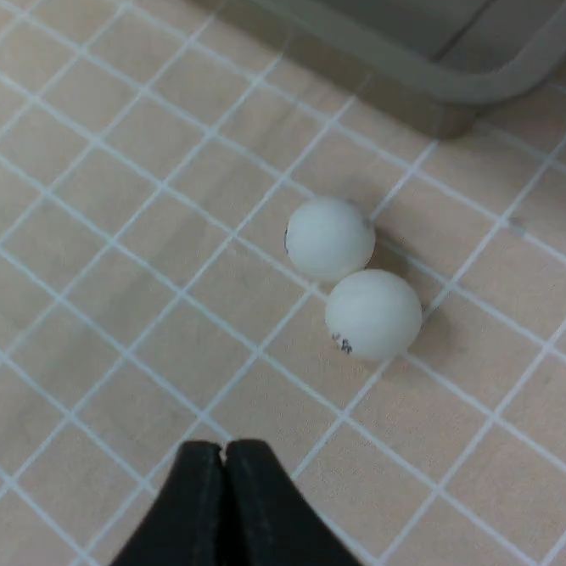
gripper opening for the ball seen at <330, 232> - 3.6 centimetres
